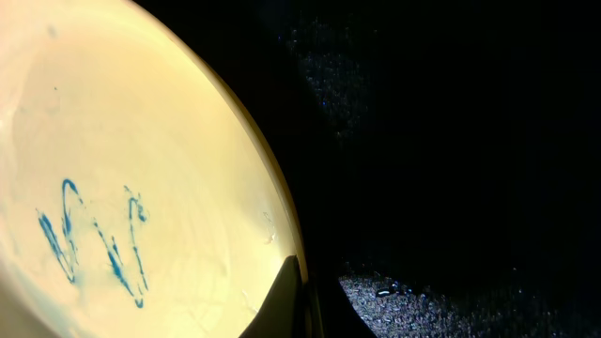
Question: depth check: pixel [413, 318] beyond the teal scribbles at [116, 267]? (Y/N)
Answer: N

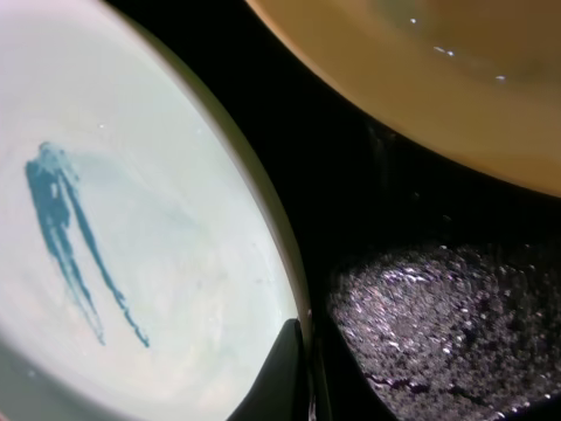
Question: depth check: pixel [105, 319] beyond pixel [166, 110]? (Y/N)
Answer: Y

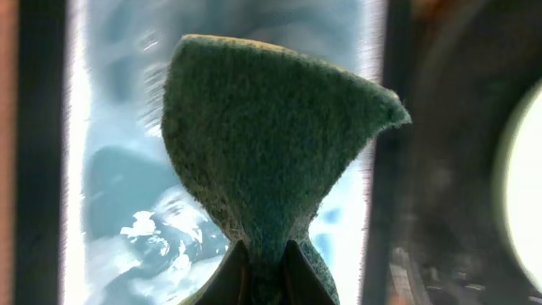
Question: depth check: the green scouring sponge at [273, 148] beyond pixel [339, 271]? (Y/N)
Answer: N

